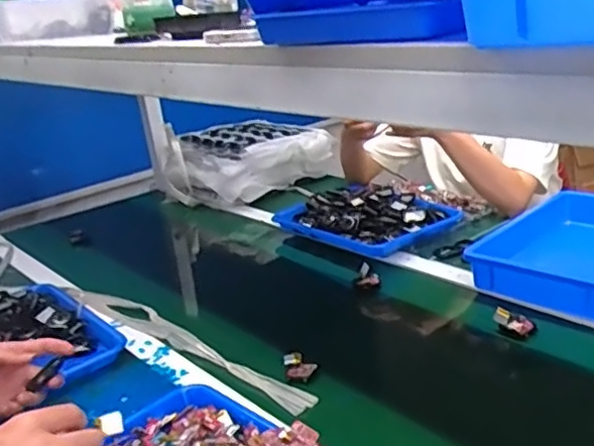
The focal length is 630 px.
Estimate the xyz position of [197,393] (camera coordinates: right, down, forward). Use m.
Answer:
(-0.112, 0.194, 0.744)

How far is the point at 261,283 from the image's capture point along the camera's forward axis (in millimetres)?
1792

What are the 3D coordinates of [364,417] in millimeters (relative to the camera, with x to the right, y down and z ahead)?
(82, 235, 765)

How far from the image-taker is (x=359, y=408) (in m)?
0.77

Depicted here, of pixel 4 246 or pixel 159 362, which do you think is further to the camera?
pixel 4 246

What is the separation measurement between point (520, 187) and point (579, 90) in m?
0.87

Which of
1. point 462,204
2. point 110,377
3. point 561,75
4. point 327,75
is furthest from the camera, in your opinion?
point 462,204

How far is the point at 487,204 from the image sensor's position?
1.22m

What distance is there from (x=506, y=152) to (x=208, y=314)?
0.95m

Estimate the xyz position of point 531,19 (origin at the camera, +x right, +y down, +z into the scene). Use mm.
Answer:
(123, -107, 320)

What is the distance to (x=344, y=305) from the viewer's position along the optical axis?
1973 mm

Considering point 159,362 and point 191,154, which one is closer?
point 159,362

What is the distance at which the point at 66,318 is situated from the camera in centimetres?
97.6

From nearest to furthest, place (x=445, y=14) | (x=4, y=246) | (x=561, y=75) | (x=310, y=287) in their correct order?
(x=561, y=75)
(x=445, y=14)
(x=4, y=246)
(x=310, y=287)

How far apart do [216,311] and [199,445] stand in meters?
1.15

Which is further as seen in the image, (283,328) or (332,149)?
(283,328)

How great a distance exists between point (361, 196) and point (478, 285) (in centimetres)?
37.1

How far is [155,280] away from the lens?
64.62 inches

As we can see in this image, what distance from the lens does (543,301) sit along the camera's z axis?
859mm

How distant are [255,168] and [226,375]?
2.147ft

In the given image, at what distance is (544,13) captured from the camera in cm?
31.4

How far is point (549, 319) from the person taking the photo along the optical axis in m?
0.84

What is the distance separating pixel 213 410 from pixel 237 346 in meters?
1.20
